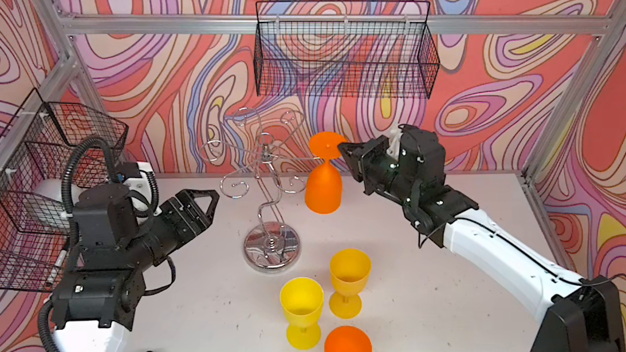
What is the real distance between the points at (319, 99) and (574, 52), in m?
0.620
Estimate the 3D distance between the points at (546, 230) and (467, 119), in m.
0.372
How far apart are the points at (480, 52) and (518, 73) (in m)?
0.121
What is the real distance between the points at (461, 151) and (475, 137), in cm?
6.5
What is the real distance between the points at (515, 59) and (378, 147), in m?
0.549
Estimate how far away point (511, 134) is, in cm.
119.0
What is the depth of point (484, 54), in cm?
101.4
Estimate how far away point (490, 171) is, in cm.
129.1
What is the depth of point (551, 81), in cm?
106.6
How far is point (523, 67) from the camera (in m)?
1.037
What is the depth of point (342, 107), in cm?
112.3
